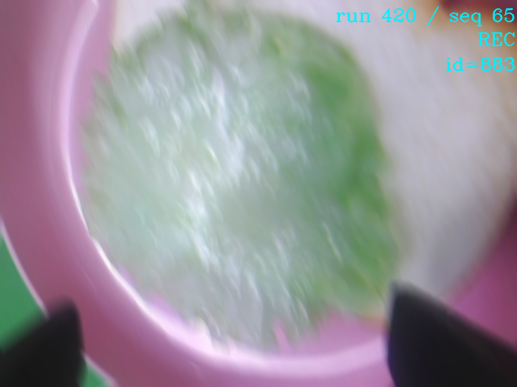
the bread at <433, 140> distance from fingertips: 8 centimetres
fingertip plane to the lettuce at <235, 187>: 4 centimetres
